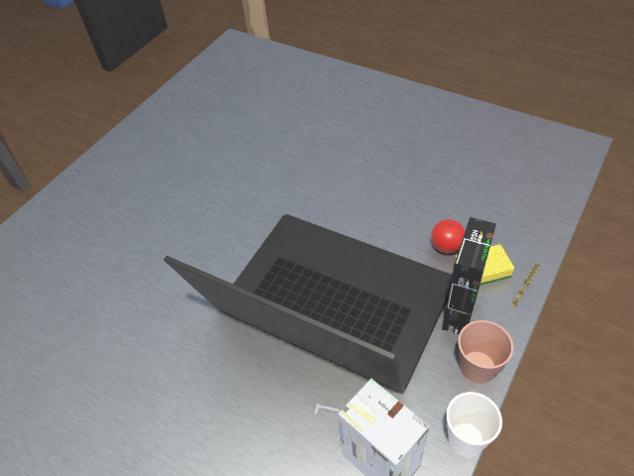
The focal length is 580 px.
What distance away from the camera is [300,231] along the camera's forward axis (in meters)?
1.109

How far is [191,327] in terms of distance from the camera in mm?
1006

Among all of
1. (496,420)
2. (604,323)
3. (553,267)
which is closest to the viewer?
(496,420)

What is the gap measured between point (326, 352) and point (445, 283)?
26.3 cm

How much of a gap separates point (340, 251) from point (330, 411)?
0.303 m

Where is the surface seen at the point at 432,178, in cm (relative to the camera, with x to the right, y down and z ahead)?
(23.7, -12.3, 118.9)

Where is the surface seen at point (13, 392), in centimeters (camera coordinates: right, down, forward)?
(-50.1, 25.4, 95.3)

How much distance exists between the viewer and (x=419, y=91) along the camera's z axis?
53.83 inches

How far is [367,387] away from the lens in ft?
2.458

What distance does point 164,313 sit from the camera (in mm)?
1028

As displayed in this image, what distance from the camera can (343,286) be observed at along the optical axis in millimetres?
1022

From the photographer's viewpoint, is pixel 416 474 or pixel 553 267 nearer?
pixel 416 474

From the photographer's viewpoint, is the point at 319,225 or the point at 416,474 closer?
the point at 416,474

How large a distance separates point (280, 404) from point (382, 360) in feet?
0.810

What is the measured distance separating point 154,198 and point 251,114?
0.317m

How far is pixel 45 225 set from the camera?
1.182 metres

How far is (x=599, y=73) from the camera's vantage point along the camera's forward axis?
2.605m
